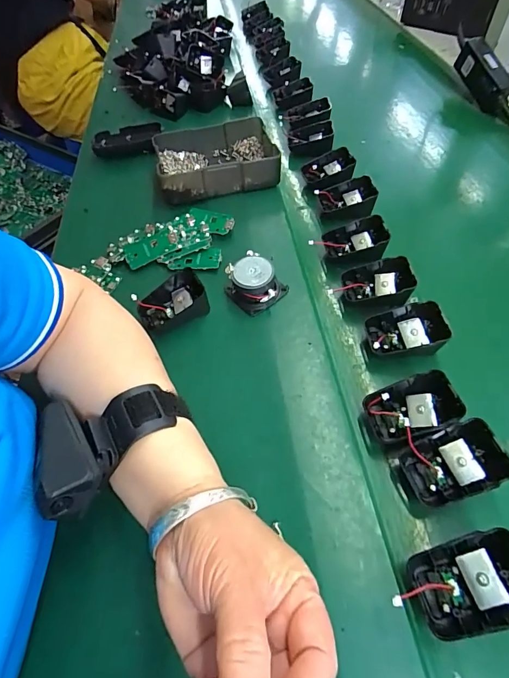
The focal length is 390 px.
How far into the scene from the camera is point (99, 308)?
30.2cm

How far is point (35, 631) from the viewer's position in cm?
28.6

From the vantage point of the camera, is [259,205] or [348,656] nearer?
[348,656]

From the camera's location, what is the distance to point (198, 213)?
0.472 metres

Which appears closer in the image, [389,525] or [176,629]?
[176,629]

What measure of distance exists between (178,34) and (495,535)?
0.867 meters

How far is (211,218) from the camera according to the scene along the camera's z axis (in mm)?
463

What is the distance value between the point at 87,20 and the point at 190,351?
4.450 ft

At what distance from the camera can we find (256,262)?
39.3 centimetres

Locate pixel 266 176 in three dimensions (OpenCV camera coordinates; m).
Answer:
(0.015, -0.219, 0.488)

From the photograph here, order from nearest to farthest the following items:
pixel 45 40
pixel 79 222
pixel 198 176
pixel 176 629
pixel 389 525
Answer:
pixel 176 629 < pixel 389 525 < pixel 198 176 < pixel 79 222 < pixel 45 40

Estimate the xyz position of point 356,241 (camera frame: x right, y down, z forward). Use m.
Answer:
(0.117, -0.117, 0.436)

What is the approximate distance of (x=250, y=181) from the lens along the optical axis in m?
0.491

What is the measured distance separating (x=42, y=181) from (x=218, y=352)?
887 millimetres

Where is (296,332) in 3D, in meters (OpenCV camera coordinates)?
(0.041, -0.011, 0.388)

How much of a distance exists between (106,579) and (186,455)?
120 mm

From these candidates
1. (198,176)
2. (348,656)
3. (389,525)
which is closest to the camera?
(348,656)

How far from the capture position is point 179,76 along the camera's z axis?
638 mm

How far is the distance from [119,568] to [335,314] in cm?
27.8

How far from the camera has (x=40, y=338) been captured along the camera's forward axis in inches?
10.86

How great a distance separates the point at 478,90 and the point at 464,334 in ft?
2.192

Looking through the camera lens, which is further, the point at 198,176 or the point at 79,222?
the point at 79,222

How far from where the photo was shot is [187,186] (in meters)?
0.473
